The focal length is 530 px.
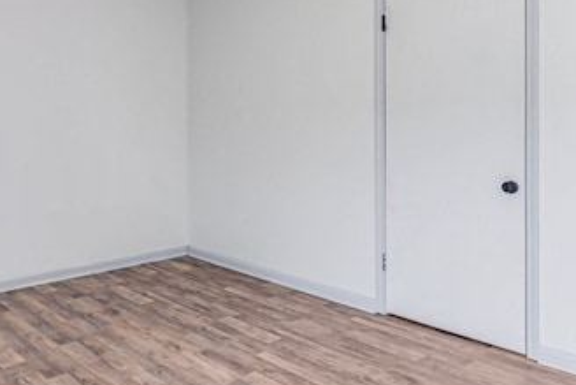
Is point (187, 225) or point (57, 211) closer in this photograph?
point (57, 211)

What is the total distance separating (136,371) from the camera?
106 inches

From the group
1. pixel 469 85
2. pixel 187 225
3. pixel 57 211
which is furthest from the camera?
pixel 187 225

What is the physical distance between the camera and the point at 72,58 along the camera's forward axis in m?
3.96

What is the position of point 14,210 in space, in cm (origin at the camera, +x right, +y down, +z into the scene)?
(-204, 14, 370)

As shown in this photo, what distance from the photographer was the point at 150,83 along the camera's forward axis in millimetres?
4595

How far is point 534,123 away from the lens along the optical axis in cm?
305

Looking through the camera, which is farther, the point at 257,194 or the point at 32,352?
the point at 257,194

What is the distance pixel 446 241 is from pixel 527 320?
22.1 inches

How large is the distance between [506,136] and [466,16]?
28.3 inches

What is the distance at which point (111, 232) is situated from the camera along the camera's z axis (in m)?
4.41

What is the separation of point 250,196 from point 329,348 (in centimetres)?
166

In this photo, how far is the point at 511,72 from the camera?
122 inches

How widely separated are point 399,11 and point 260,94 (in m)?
1.29

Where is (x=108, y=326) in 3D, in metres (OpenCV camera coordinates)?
(-1.12, 0.83, 3.24)

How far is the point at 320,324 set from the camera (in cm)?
352

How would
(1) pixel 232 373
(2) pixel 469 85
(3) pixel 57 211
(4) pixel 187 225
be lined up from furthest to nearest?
(4) pixel 187 225 → (3) pixel 57 211 → (2) pixel 469 85 → (1) pixel 232 373

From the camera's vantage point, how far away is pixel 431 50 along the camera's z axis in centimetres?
339

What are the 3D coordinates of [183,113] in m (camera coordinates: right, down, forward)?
(-1.00, -0.75, 4.92)

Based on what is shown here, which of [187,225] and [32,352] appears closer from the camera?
[32,352]

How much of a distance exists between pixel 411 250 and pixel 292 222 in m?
0.96

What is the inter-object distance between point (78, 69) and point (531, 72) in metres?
3.10

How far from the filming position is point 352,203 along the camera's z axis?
12.6 ft
